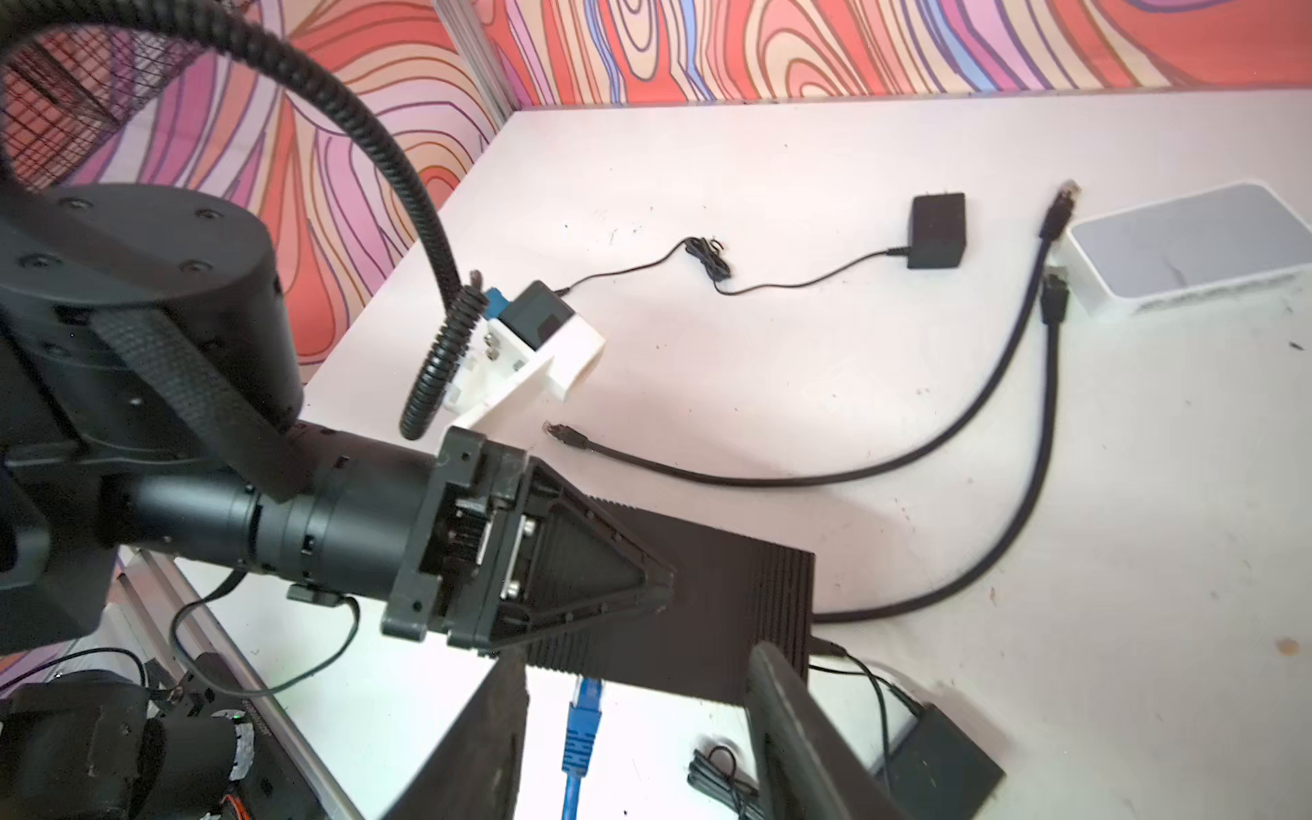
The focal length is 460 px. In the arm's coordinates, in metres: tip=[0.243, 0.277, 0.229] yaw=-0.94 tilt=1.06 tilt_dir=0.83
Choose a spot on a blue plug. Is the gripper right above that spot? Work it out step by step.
Blue plug: pixel (581, 716)
Spot straight below the gripper: (719, 694)
Error right in the picture ~ -0.053 m
Error up in the picture ~ -0.007 m
Picture right, in the arm's axes = (cos(yaw), sin(yaw)) = (cos(-0.94), sin(-0.94)) = (0.590, -0.808)
Picture up, in the arm's axes = (-sin(yaw), cos(yaw)) = (0.808, 0.590)
Move = error right * picture right + error up * picture up = -0.053 * (0.590, -0.808) + (-0.007) * (0.808, 0.590) = (-0.037, 0.039) m
Goal = tip + move = (0.243, 0.277) + (-0.037, 0.039) = (0.206, 0.316) m
Distance to move = sqrt((-0.037)**2 + 0.039**2) = 0.054 m
Lined up (within 0.02 m)? 0.054 >= 0.02, so no
